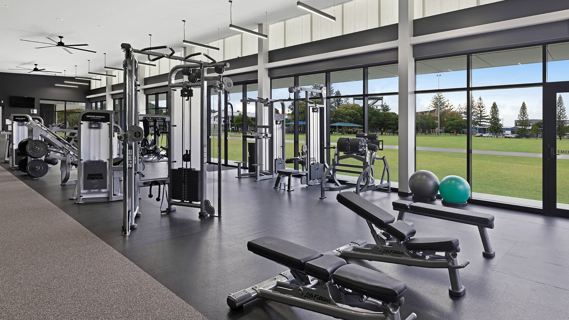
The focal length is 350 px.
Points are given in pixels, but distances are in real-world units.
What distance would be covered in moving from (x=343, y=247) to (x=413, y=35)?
4.49 metres

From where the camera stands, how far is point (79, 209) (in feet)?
17.0

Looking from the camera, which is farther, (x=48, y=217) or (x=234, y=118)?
(x=234, y=118)

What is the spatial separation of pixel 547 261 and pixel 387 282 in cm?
219

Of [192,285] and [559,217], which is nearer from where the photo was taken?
[192,285]

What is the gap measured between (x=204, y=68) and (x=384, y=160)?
369cm

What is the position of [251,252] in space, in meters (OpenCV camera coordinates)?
(-0.32, 0.90, 3.37)

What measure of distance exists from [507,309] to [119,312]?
2.56 metres

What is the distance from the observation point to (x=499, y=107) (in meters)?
5.99

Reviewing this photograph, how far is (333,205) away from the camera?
217 inches

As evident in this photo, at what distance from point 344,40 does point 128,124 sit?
16.5ft

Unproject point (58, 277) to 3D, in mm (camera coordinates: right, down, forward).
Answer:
(-1806, 939, 2770)

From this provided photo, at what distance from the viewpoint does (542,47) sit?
498cm

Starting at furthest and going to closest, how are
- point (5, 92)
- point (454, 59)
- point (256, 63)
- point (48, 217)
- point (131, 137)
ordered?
1. point (5, 92)
2. point (256, 63)
3. point (454, 59)
4. point (48, 217)
5. point (131, 137)

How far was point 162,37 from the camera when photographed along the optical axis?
10105 mm

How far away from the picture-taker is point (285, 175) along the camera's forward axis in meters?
7.10

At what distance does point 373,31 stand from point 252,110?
15.4ft

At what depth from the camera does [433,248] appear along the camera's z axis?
2638mm

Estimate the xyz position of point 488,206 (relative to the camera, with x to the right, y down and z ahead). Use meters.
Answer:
(3.22, 0.73, 5.43)

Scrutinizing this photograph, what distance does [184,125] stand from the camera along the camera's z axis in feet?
16.8

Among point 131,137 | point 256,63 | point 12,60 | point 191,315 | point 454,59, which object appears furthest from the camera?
point 12,60

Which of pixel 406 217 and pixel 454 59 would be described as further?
pixel 454 59

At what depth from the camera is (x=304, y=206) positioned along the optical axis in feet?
17.9
